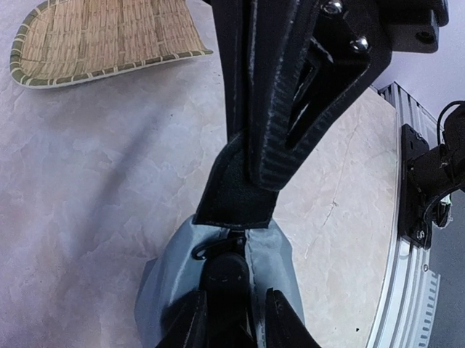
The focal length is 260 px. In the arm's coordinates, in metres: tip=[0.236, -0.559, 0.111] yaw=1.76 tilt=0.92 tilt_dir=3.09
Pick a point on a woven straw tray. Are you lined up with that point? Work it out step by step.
Woven straw tray: at (70, 41)
Spot straight below the gripper: (236, 301)
Error right in the image: about -0.166 m
Error up in the image: about 0.240 m
Image right, in the arm's axes = (cos(yaw), sin(yaw)) = (cos(1.76), sin(1.76)) = (-0.188, 0.982)
Image up, in the arm's axes = (-sin(yaw), cos(yaw)) = (-0.982, -0.188)
Move = error right * image right + error up * image up = -0.166 * (-0.188, 0.982) + 0.240 * (-0.982, -0.188) = (-0.204, -0.208) m
Goal = tip + move = (0.236, -0.559) + (-0.204, -0.208) = (0.032, -0.767) m
Length of the move = sqrt((-0.204)^2 + (-0.208)^2) = 0.291 m
Lined up (within 0.02 m)? 0.291 >= 0.02, so no
